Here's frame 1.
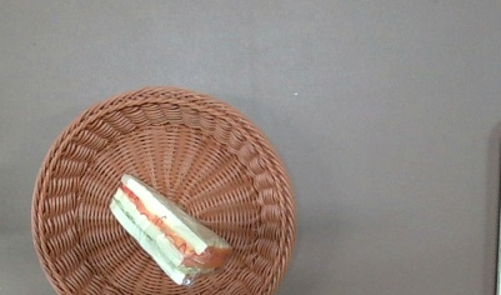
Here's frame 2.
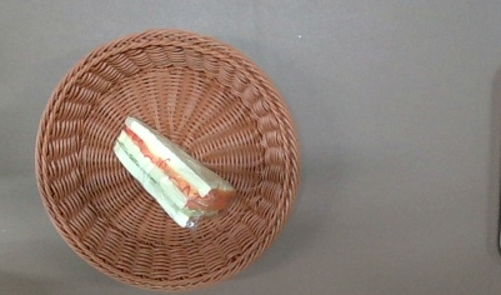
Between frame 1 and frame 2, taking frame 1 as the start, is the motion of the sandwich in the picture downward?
no
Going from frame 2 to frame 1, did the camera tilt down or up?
up
